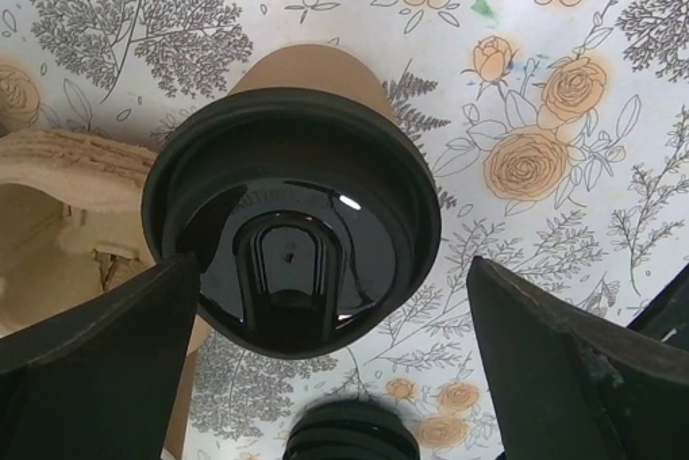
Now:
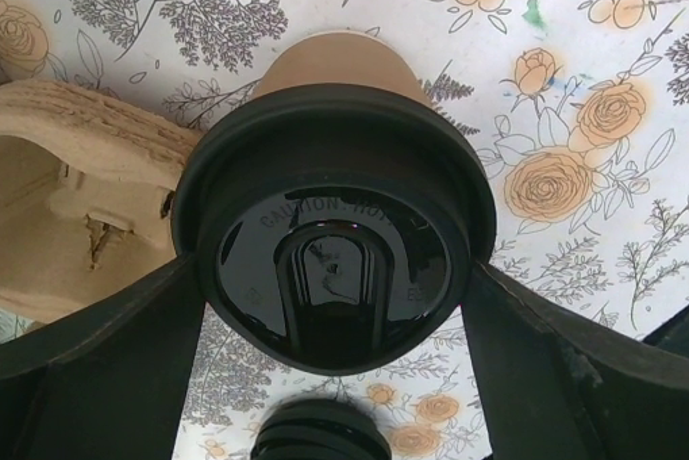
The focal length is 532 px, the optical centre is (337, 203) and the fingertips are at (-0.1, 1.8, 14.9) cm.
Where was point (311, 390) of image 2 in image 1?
[332, 392]
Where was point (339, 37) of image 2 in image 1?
[300, 50]
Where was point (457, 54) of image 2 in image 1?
[416, 53]
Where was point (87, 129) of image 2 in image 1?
[76, 168]
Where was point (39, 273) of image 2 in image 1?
[56, 308]
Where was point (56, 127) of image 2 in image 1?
[48, 170]
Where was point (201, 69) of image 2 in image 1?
[181, 99]
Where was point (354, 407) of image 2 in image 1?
[377, 405]
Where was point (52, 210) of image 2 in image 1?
[61, 248]
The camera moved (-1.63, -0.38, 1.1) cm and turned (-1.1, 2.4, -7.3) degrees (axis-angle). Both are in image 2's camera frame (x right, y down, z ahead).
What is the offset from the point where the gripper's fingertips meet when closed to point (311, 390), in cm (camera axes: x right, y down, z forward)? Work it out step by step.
Same point in image 1: (332, 392)
Lens distortion: small
With the camera's turn undone = (332, 392) rotated by (1.1, -2.4, 7.3) degrees = (287, 377)
Parallax in x = 287 − 311 = -24 px
Pixels from centre = 287 − 337 = -50 px
Depth = (focal length × move right − pixels from centre × move ahead) / parallax = (532 × (-1.63) − (-50) × 1.1) / (-24) = (-867.16 − (-55)) / (-24) = -812.16 / (-24) = 33.8 cm
Right of the camera = (x − centre x) × depth / focal length = (311 − 337) × 33.8 / 532 = -1.7 cm
Down from the camera = (y − centre y) × depth / focal length = (390 − 203) × 33.8 / 532 = 11.9 cm
From the fingertips = (right, down, depth) − fingertips = (-1.7, 11.9, 33.8) − (-0.1, 1.8, 14.9) = (-1.6, 10.1, 18.9) cm
Between the fingers? no
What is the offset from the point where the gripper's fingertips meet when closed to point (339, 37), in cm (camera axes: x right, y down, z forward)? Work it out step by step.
Same point in image 1: (300, 50)
Lens distortion: small
With the camera's turn undone = (300, 50) rotated by (1.1, -2.4, 7.3) degrees = (298, 33)
Parallax in x = 298 − 339 = -41 px
Pixels from centre = 298 − 337 = -39 px
Depth = (focal length × move right − pixels from centre × move ahead) / parallax = (532 × (-1.63) − (-39) × 1.1) / (-41) = (-867.16 − (-42.9)) / (-41) = -824.26 / (-41) = 20.1 cm
Right of the camera = (x − centre x) × depth / focal length = (339 − 337) × 20.1 / 532 = 0.1 cm
Down from the camera = (y − centre y) × depth / focal length = (37 − 203) × 20.1 / 532 = -6.3 cm
From the fingertips = (right, down, depth) − fingertips = (0.1, -6.3, 20.1) − (-0.1, 1.8, 14.9) = (0.2, -8.1, 5.2) cm
Between the fingers? no
